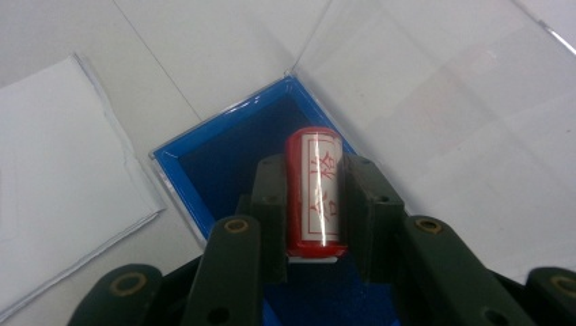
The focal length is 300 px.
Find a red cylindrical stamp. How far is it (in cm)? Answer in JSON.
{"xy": [314, 144], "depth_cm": 9.5}
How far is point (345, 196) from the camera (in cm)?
9.3
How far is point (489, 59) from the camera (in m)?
0.193
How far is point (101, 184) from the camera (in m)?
0.145
